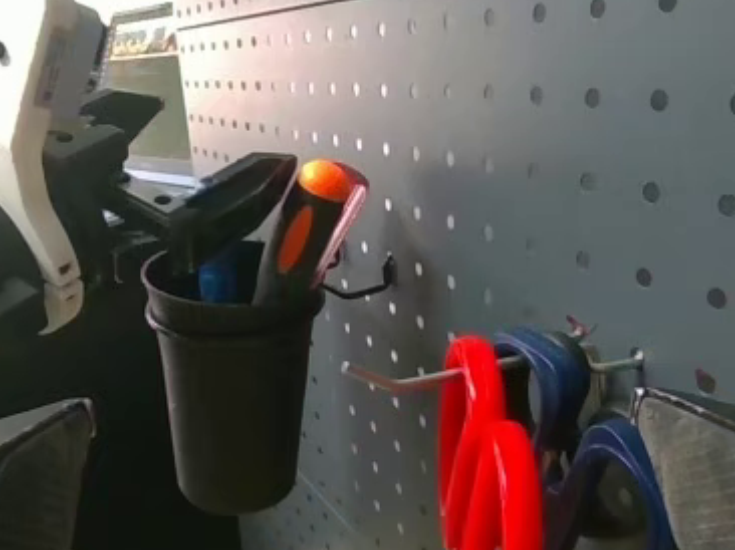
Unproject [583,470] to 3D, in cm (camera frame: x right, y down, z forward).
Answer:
(5.9, 5.4, 22.0)

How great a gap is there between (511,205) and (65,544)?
0.215m

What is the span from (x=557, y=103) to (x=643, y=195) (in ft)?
0.140

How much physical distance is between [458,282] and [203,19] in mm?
320

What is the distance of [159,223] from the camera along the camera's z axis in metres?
0.309

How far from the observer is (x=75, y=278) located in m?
0.265

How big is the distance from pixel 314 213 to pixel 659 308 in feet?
0.469

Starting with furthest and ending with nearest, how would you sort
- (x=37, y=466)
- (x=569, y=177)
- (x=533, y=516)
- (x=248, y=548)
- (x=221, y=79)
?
(x=248, y=548) > (x=221, y=79) > (x=569, y=177) > (x=533, y=516) > (x=37, y=466)

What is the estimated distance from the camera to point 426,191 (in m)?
0.325

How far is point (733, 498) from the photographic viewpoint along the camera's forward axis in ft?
0.281

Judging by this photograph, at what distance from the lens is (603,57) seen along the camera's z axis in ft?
0.761

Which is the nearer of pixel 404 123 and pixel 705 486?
pixel 705 486

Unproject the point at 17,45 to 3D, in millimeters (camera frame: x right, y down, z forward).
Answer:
(-101, -66, 225)

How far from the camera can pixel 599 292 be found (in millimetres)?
247

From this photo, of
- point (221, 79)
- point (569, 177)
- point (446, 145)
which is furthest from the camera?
point (221, 79)

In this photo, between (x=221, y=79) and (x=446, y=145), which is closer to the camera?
(x=446, y=145)

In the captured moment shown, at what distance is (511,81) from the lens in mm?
268

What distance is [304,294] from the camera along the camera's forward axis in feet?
1.113

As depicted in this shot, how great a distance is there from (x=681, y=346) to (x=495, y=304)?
0.084m

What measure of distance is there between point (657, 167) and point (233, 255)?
194 mm

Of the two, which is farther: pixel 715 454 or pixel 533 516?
pixel 533 516

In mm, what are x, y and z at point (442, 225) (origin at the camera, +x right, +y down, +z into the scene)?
(29, -19, 319)

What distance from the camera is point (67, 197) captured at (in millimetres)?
271
